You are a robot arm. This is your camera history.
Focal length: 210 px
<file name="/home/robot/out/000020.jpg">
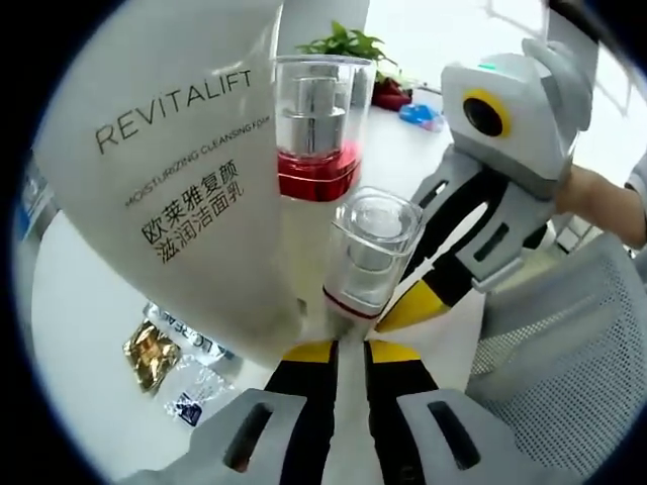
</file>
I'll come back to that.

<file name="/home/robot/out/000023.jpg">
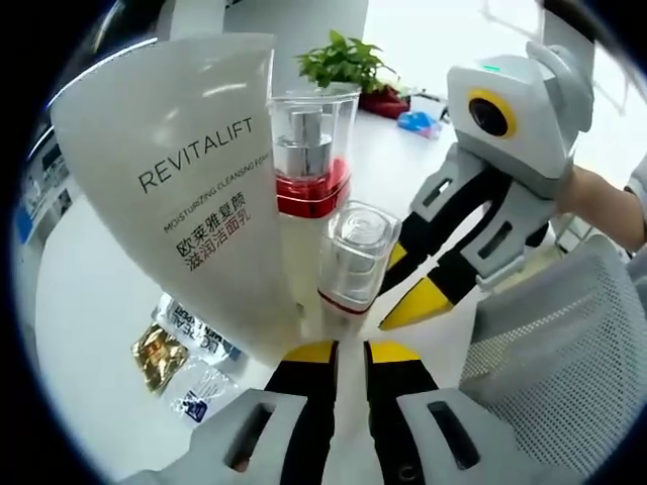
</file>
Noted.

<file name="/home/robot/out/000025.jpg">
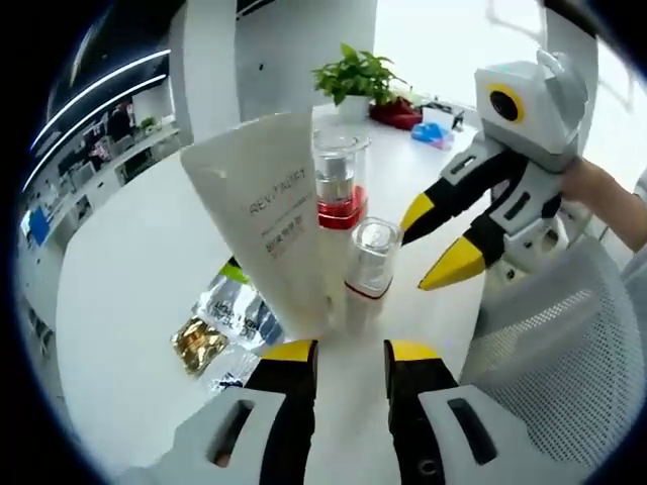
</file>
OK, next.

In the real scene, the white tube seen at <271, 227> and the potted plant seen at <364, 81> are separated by 83.4 centimetres, point to point.
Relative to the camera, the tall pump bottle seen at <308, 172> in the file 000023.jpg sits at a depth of 8.0 centimetres.
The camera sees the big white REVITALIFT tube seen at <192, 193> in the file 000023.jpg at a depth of 3.7 centimetres.
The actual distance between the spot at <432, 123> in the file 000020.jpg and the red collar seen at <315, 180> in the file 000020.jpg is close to 68.0 centimetres.
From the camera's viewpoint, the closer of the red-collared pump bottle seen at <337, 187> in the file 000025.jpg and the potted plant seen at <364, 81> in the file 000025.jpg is the red-collared pump bottle.
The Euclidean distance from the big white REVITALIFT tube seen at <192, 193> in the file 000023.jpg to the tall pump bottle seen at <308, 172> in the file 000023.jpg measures 5.0 centimetres.
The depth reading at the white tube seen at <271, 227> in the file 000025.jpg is 7.9 centimetres.
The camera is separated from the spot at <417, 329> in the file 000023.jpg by 17.8 centimetres.
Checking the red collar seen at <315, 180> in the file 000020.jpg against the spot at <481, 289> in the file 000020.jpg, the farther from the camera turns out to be the spot at <481, 289> in the file 000020.jpg.
